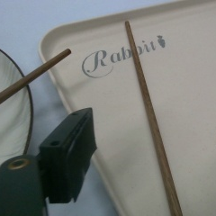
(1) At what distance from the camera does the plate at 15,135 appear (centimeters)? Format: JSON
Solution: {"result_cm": 13.6}
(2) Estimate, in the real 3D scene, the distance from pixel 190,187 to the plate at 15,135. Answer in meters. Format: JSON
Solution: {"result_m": 0.125}
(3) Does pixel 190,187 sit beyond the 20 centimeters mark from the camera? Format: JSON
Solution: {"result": false}
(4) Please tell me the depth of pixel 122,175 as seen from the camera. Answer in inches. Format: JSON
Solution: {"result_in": 5.4}
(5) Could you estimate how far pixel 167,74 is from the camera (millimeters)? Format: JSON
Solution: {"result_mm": 188}
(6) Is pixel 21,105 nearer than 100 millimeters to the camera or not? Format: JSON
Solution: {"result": false}
